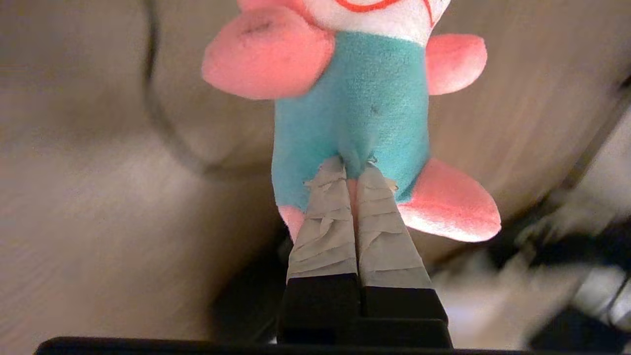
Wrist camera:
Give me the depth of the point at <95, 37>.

16.1in

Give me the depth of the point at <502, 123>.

49.5in

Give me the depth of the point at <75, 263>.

20.8in

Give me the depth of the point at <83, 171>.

18.5in

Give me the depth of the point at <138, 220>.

22.0in

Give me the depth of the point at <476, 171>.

51.3in

